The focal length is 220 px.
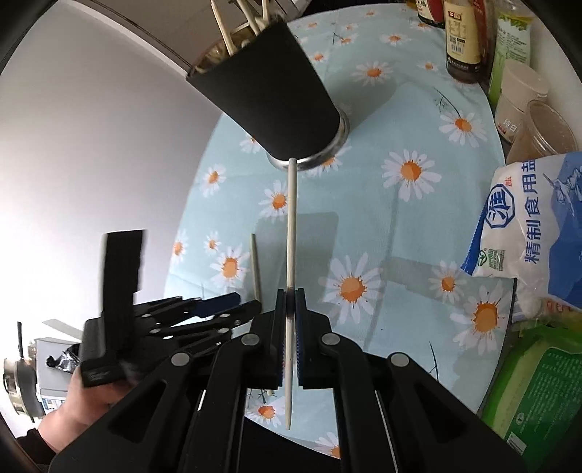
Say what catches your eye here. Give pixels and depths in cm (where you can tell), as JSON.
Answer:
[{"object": "salt bag", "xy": [527, 233]}, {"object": "daisy tablecloth", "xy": [400, 226], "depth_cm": 19.0}, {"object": "black utensil holder", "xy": [269, 91], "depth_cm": 15.7}]

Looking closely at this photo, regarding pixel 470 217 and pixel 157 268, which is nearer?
pixel 470 217

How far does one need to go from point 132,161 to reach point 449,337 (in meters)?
1.552

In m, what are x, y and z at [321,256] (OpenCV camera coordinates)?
(0.033, 0.015, 0.222)

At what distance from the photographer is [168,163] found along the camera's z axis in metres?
1.305

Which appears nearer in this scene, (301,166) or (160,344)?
(160,344)

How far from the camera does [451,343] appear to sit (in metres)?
0.140

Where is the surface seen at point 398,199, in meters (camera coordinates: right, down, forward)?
(0.106, -0.041, 0.196)

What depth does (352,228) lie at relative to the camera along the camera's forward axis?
213 mm

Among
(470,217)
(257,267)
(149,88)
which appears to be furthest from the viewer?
(149,88)

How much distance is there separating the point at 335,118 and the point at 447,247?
182mm

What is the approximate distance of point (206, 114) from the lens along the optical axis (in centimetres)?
144.4

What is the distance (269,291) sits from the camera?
241mm

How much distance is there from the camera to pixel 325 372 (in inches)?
2.67

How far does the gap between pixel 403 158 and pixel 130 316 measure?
275mm

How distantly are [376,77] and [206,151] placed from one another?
320 millimetres

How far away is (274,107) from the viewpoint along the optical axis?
175 millimetres

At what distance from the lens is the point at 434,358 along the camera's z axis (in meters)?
0.144
